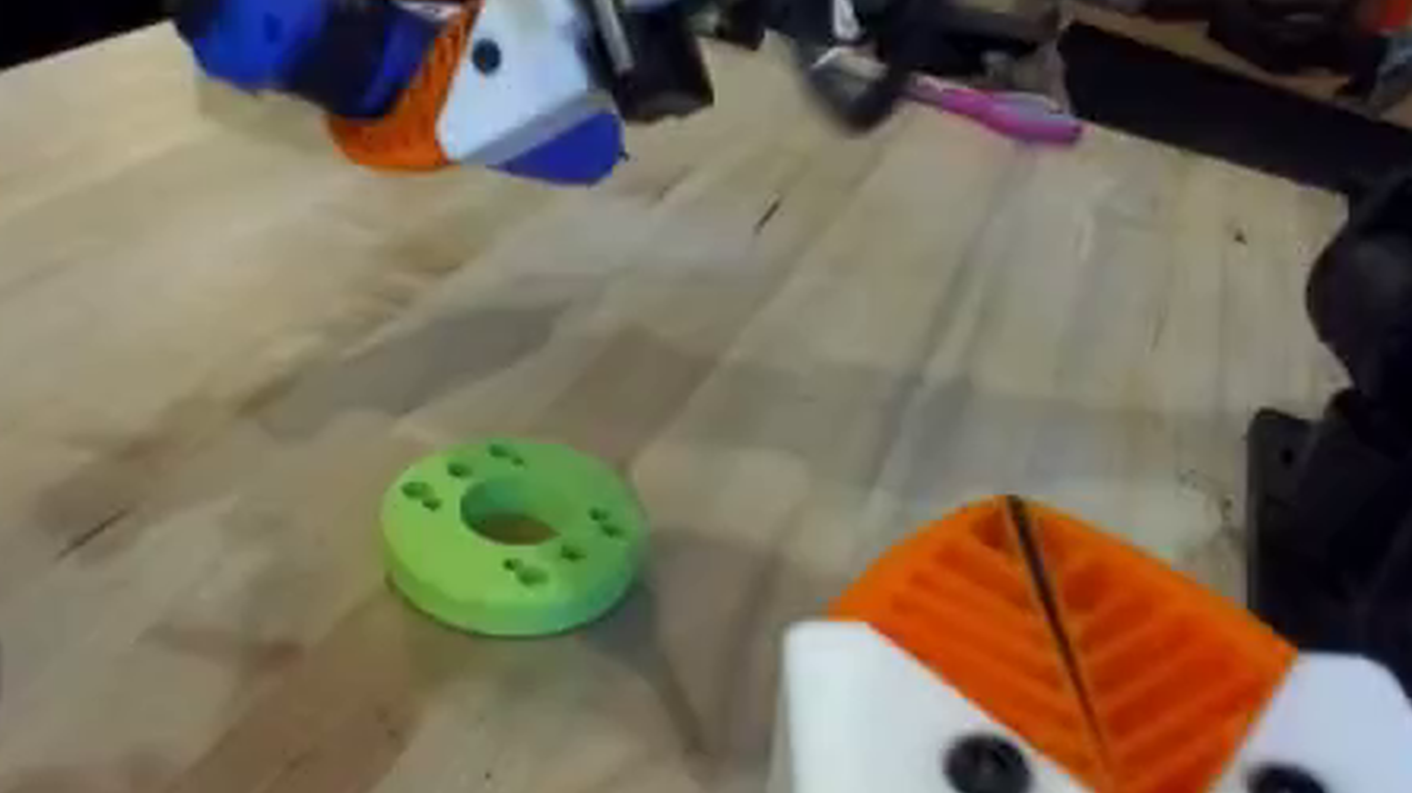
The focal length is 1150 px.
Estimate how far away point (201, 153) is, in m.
0.62
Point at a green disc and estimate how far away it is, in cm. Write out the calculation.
Location: (509, 515)
Opposite edges: (382, 537), (645, 537)
Apparent size = 645 - 382 = 263 px
True size ≈ 8.8 cm
Distance from the camera = focal length * true size / apparent size = 1150 * 8.8 / 263 = 38.5 cm
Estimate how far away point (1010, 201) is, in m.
0.76
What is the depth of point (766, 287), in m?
0.61
